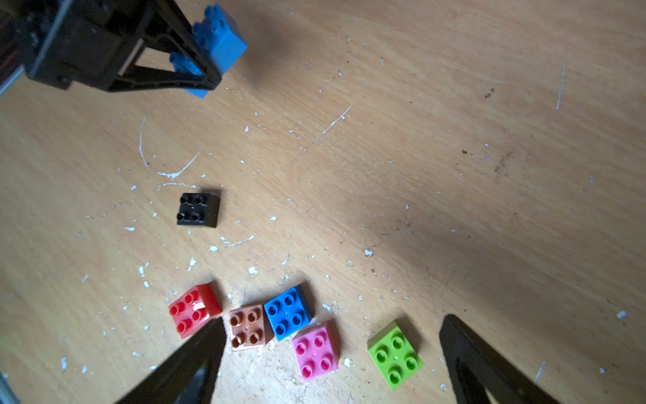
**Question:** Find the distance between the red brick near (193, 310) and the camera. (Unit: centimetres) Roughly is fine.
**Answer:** approx. 21cm

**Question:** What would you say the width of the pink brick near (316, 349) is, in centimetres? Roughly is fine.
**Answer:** approx. 3cm

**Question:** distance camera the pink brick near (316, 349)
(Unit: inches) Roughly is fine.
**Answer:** approx. 7in

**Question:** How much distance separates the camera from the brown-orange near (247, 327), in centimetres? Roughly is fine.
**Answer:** approx. 20cm

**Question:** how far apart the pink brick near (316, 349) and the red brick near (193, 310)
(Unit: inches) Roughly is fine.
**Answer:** approx. 5in

